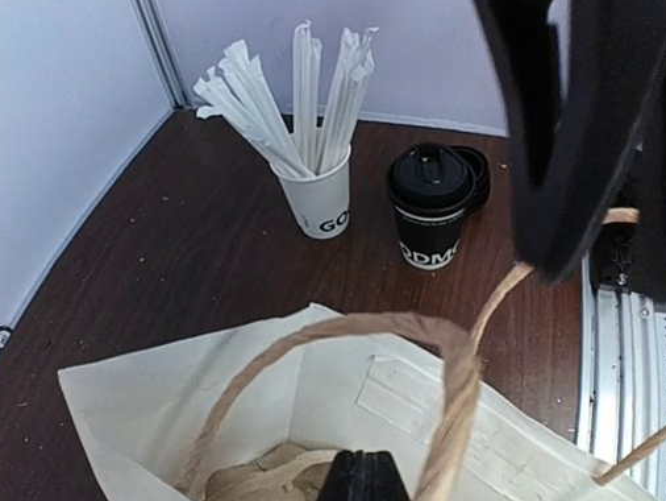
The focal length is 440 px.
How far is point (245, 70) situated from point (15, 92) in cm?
37.7

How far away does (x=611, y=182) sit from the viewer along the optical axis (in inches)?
2.31

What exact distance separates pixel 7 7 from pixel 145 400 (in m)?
0.61

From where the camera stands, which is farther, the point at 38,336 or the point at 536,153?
the point at 38,336

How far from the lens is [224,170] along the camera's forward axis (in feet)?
2.12

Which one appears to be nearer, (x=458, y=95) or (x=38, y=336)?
(x=38, y=336)

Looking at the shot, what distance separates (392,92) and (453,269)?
34.5 centimetres

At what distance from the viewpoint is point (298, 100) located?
0.47 meters

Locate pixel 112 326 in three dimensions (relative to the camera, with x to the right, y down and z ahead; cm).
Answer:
(-27.3, 9.4, 49.8)

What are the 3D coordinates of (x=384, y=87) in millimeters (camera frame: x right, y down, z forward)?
(82, -263, 680)

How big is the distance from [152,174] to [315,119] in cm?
33.5

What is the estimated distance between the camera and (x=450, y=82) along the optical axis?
630mm

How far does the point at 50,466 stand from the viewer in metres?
0.39

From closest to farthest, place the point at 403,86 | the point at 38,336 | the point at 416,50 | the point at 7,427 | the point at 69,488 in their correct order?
the point at 69,488
the point at 7,427
the point at 38,336
the point at 416,50
the point at 403,86

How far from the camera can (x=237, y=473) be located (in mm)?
224

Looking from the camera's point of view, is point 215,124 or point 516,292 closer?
point 516,292

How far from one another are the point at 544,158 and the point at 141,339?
0.50 metres

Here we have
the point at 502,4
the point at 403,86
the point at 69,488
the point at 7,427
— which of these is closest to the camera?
the point at 502,4

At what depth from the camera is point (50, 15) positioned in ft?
1.67

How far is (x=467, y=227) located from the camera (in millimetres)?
514

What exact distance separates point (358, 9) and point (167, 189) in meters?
0.39

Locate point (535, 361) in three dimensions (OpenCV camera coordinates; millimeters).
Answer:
(198, 111, 397)

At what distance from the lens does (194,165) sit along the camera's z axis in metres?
0.67
